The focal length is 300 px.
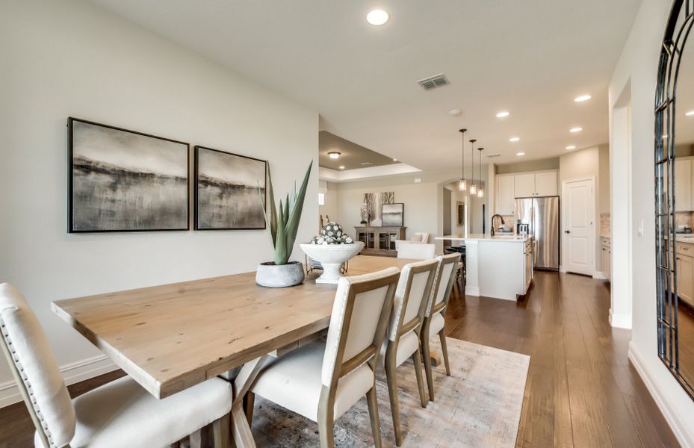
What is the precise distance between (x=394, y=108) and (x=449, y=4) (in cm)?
178

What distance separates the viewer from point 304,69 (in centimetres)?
289

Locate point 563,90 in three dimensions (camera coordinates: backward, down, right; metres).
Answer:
(-3.33, -1.48, 2.41)

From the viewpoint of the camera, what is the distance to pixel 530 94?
3426 mm

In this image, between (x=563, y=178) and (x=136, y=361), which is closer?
(x=136, y=361)

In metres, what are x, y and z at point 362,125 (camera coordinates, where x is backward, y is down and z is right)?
(-4.46, -1.48, 0.23)

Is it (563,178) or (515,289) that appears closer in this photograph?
(515,289)

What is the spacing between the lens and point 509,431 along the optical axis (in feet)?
5.04

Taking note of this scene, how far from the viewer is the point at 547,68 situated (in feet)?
9.46

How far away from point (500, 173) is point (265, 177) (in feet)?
21.0

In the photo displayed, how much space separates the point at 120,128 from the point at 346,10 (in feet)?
6.01

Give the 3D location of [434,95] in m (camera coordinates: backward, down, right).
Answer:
(-3.44, -1.48, 1.00)

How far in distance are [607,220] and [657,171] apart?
5.24 metres

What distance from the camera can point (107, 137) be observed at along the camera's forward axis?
211 cm

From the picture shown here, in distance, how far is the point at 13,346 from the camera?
0.75 meters

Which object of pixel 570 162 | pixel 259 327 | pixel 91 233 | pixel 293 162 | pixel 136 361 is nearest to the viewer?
pixel 136 361

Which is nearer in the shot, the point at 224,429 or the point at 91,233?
the point at 224,429

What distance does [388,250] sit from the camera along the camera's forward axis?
8.57 metres

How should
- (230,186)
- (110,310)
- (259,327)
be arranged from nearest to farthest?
(259,327)
(110,310)
(230,186)

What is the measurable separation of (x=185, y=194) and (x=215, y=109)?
0.88m

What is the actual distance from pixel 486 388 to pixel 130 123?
3122 millimetres

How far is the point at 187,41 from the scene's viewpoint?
2.50m

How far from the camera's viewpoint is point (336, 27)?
7.54 ft
